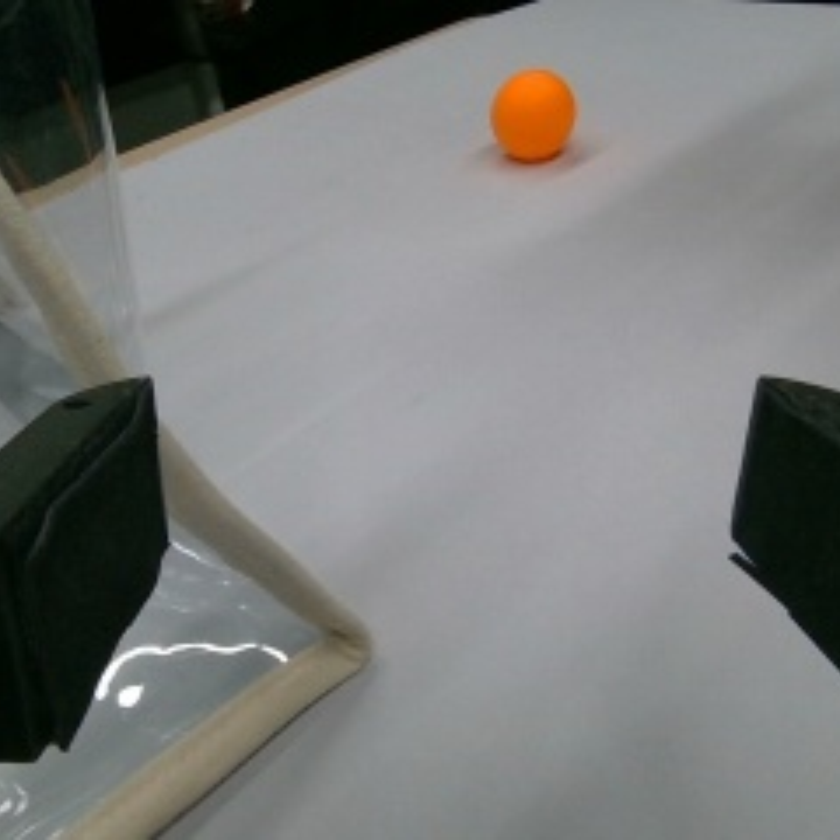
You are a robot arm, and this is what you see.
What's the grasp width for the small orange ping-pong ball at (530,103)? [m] Best guess: 0.039 meters.
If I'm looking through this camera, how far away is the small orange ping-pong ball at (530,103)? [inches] 13.7 inches, roughly.
